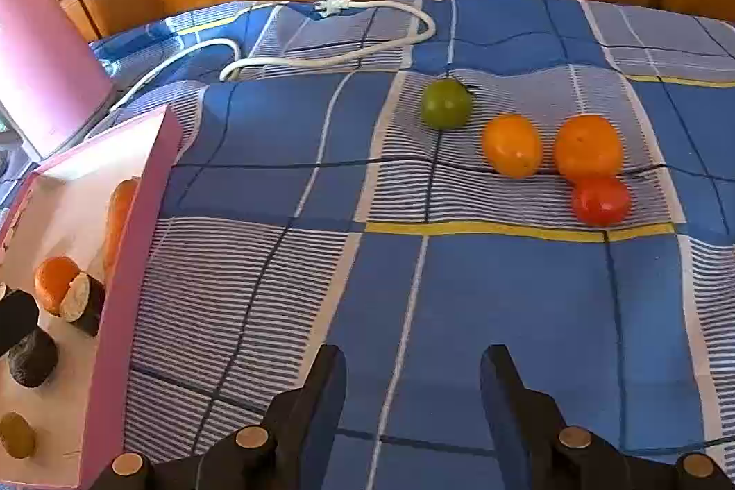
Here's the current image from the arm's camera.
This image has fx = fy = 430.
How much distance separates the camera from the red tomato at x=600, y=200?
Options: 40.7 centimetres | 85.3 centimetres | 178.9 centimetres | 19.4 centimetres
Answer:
19.4 centimetres
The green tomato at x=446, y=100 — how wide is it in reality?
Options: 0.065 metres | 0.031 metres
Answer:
0.031 metres
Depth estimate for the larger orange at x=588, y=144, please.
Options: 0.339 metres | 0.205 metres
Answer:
0.205 metres
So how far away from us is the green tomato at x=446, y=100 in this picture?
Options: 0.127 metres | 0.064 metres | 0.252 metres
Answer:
0.252 metres
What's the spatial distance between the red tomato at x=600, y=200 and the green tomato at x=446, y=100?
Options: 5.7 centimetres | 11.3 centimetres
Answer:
11.3 centimetres
